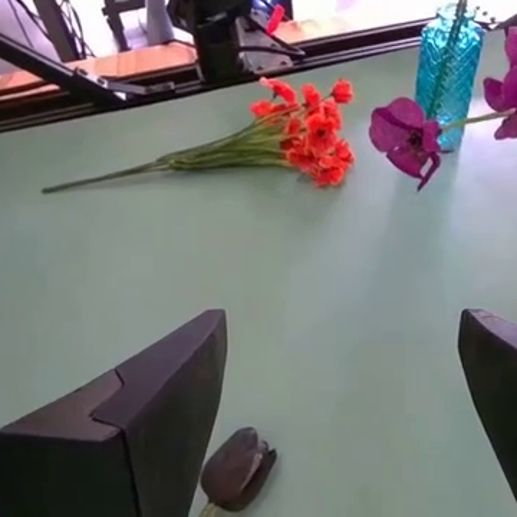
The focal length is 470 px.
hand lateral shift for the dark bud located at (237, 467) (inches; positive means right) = -2.1
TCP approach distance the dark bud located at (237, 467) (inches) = 4.2
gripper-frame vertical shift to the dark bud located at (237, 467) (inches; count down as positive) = 5.8
